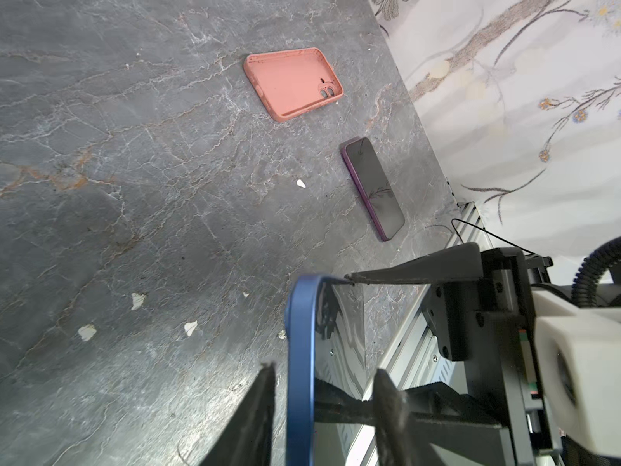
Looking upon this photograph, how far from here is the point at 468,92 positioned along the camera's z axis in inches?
22.77

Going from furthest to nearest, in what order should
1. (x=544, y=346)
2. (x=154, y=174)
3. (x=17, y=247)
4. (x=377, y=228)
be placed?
(x=377, y=228)
(x=154, y=174)
(x=17, y=247)
(x=544, y=346)

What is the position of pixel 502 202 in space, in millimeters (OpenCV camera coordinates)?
(480, -71, 623)

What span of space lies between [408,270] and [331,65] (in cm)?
37.4

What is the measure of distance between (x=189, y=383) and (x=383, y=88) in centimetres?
53.6

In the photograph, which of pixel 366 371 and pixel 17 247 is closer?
pixel 17 247

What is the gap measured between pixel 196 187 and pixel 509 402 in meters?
0.259

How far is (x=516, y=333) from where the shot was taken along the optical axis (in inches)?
5.48

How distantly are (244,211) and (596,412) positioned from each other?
0.247 meters

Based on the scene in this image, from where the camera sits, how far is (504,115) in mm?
554

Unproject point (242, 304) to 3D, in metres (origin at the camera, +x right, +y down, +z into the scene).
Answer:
(-0.059, 0.059, 0.235)

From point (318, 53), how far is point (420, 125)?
0.996ft

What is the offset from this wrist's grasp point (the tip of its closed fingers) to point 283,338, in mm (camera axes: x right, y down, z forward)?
(-29, 44, 157)

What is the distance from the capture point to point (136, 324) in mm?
188

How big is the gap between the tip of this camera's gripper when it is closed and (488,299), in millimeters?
131

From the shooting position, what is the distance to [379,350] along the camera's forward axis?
328mm

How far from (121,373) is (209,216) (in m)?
0.120

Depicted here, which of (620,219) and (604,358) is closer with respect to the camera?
(604,358)

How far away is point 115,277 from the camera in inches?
7.37

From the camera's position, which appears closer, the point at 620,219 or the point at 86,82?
the point at 86,82

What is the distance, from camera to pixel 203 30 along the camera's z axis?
0.908 ft

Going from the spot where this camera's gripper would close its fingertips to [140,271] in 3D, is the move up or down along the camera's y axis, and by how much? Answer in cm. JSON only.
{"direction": "up", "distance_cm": 2.4}

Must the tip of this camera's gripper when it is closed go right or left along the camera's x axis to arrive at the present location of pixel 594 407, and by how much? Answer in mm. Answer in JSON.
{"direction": "right", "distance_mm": 78}

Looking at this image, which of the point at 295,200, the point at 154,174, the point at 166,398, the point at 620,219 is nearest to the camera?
the point at 166,398

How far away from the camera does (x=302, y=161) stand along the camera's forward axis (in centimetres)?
32.2

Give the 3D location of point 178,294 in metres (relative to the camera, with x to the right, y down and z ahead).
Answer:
(-0.101, 0.045, 0.207)

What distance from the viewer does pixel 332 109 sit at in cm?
38.4
